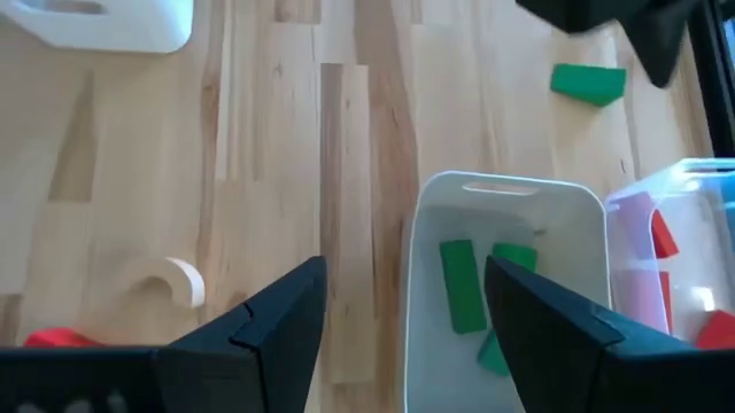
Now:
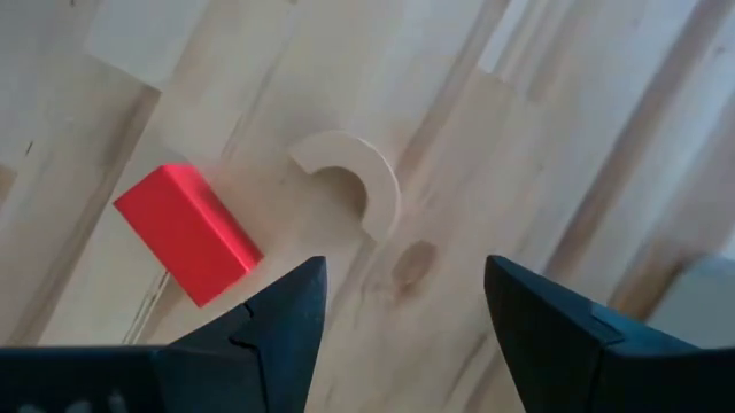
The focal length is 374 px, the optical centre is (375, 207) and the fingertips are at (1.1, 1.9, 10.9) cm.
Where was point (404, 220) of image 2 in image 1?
[217, 288]
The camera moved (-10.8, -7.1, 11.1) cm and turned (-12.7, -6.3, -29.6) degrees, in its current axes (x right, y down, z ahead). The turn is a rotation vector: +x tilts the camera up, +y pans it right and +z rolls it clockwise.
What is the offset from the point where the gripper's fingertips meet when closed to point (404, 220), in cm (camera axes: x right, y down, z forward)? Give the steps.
Same point in image 1: (217, 288)
Lens distortion: small
Without the rotation = (217, 288) rotated by (12.7, 6.3, 29.6) degrees = (264, 132)
Parallax in x = 264 − 404 = -140 px
Pixels from centre = 264 − 375 = -111 px
Depth = (focal length × move right − pixels from centre × move ahead) / parallax = (374 × (-10.8) − (-111) × 11.1) / (-140) = (-4039.2 − (-1232.1)) / (-140) = -2807.1 / (-140) = 20.1 cm
Right of the camera = (x − centre x) × depth / focal length = (404 − 375) × 20.1 / 374 = 1.6 cm
Down from the camera = (y − centre y) × depth / focal length = (220 − 207) × 20.1 / 374 = 0.7 cm
Offset = (right, down, depth) − fingertips = (1.6, 0.7, 20.1) − (1.1, 1.9, 10.9) = (0.5, -1.2, 9.2) cm
Between the fingers? no
